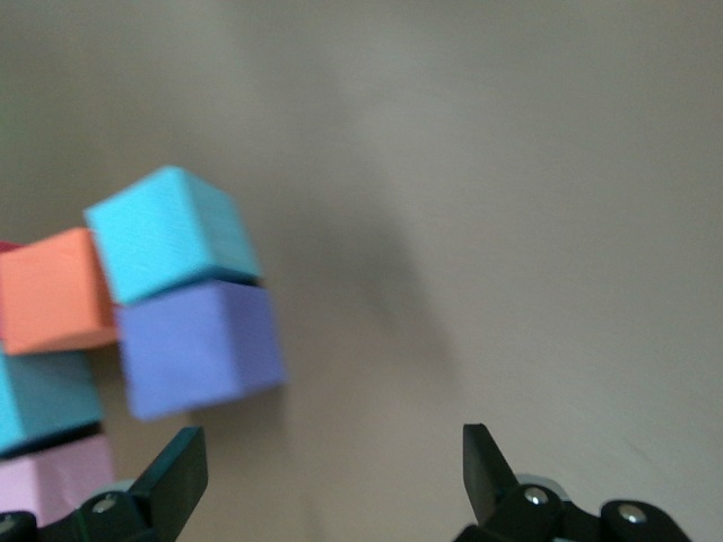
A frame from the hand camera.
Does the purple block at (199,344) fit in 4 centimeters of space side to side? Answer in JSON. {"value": false}
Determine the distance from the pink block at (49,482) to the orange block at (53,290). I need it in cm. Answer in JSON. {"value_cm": 11.2}
